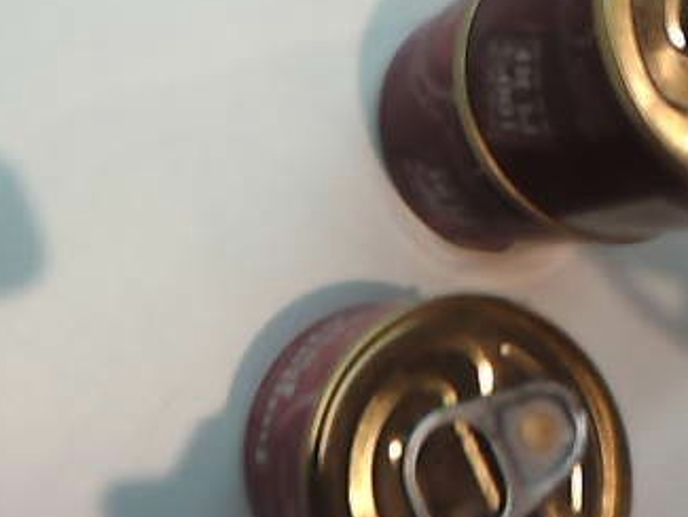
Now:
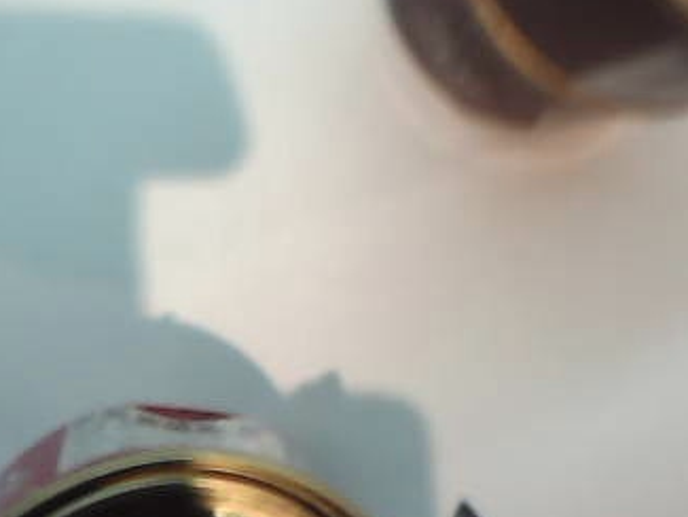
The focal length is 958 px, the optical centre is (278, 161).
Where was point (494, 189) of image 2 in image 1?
hidden
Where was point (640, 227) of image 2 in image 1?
[587, 338]
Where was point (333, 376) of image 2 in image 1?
hidden
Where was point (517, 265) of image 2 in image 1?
hidden
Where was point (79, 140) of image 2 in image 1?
[128, 279]
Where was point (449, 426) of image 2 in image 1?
out of view
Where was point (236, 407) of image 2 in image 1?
hidden
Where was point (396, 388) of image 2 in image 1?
hidden
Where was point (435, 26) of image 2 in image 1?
[431, 176]
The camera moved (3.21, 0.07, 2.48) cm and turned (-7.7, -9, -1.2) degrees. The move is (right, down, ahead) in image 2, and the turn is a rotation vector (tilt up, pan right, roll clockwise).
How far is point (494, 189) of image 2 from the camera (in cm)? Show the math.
Same point in image 1: hidden, so can't triangulate
Estimated depth ~ 16.2 cm
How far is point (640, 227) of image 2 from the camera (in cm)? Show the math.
Same point in image 1: (587, 338)
Lens distortion: small
Corrected for the turn = (587, 338) rotated by (7.7, 9, 1.2) degrees = (754, 223)
Shift in x = 754 - 640 = 114 px
Pixels from centre = 754 - 278 = 476 px
Depth = (focal length * move right - pixels from centre * move ahead) / shift = (958 * 3.21 - 476 * 2.48) / 114 = (3075.18 - 1180.48) / 114 = 1894.7 / 114 = 16.6 cm
